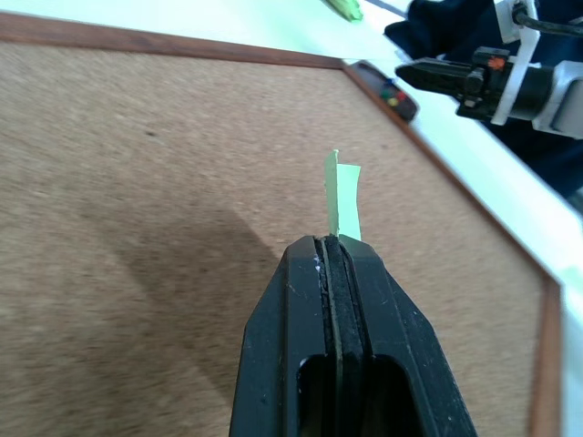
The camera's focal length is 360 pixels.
camera range to the spot at pixel (14, 186) (millimetres) = 104
Distance (the spot at pixel (51, 373), the spot at pixel (16, 53)) (millimetres) = 125
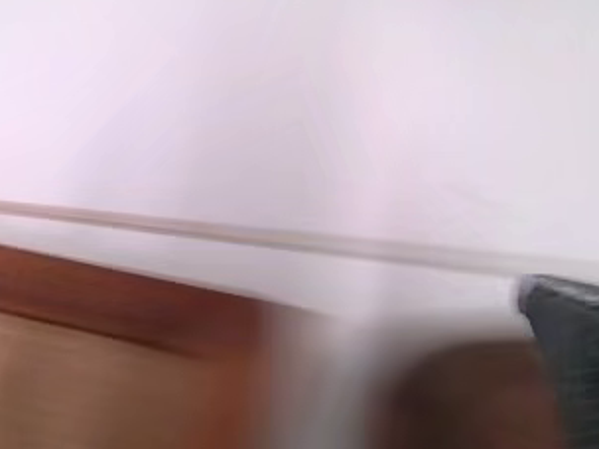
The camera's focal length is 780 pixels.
camera range to the spot at pixel (136, 316) (millimetres) = 172
Distance (the spot at pixel (134, 323), the spot at pixel (343, 320)) (millimetres) = 46
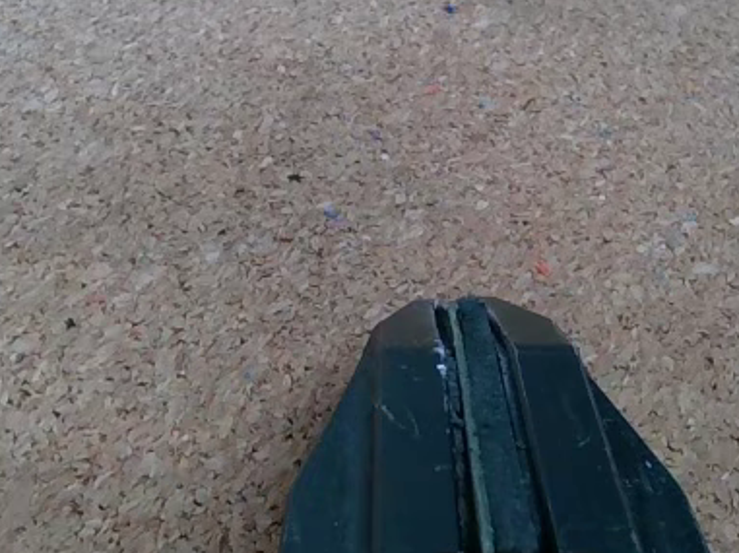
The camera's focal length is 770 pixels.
camera range to the spot at pixel (551, 491) (millimetres) = 62
Distance (the spot at pixel (507, 381), the spot at pixel (672, 497)) (millimetres) = 19
